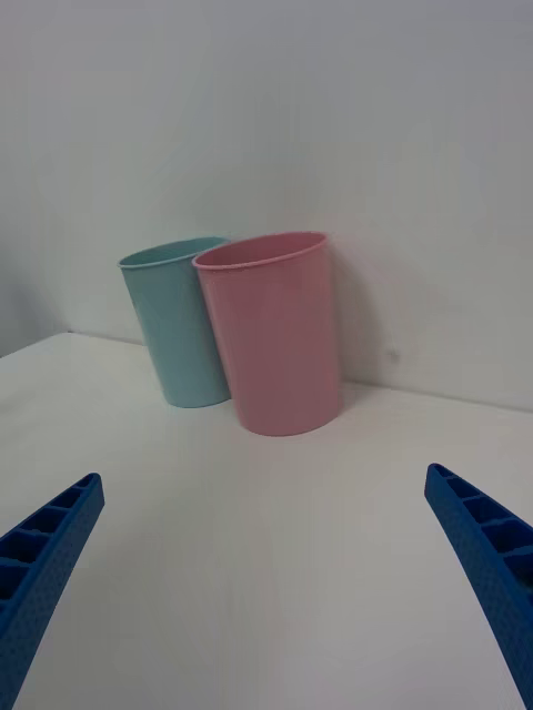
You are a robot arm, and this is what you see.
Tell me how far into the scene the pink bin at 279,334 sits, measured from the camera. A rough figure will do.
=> I'd estimate 49 cm.
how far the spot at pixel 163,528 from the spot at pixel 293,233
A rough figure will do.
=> roughly 39 cm
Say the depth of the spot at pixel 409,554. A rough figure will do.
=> The spot at pixel 409,554 sits about 36 cm away.
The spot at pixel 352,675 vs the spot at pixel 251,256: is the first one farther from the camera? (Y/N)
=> N
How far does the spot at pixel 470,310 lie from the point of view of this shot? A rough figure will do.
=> It's 49 cm away.
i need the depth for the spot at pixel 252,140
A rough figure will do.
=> 57 cm, roughly.
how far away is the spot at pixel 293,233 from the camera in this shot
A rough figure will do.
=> 58 cm from the camera.
